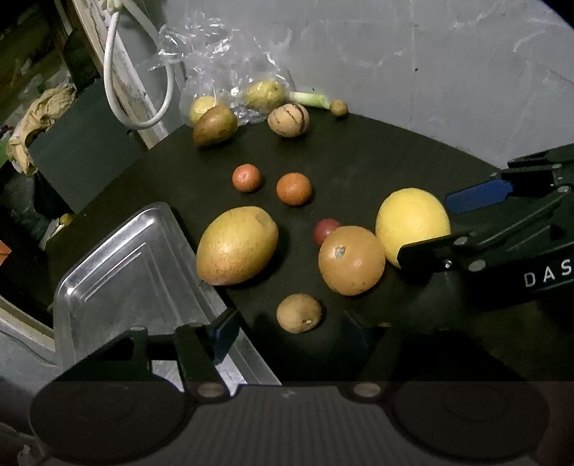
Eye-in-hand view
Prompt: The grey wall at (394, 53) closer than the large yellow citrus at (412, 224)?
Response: No

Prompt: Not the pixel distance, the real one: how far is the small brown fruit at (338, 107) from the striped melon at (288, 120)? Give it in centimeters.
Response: 8.2 cm

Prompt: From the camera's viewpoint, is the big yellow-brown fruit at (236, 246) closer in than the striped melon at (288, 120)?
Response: Yes

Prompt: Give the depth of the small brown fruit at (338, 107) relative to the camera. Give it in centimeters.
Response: 32.2 cm

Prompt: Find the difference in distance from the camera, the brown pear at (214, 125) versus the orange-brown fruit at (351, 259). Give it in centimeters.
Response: 15.4 cm

